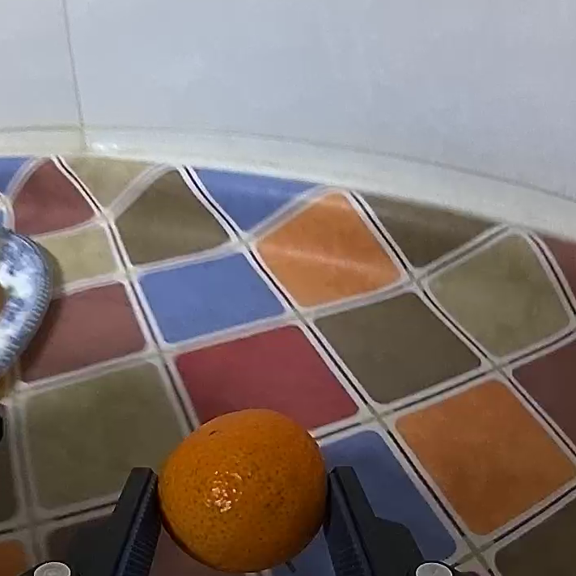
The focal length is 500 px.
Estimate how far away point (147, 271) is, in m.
0.300
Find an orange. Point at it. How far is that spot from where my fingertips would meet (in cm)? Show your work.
Where the fingertips would meet: pixel (245, 483), depth ≈ 12.9 cm
Orange: pixel (243, 489), depth ≈ 9.9 cm
Ahead = object depth − fingertip depth = 9.9 − 12.9 = -3.0 cm
Right of the fingertips ≈ -0.1 cm
Down from the fingertips ≈ -0.7 cm
Distance = √(ahead² + right² + down²) = √((-3.0)² + (-0.1)² + (-0.7)²) = 3.1 cm
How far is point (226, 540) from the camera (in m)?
0.099
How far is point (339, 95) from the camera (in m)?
0.270
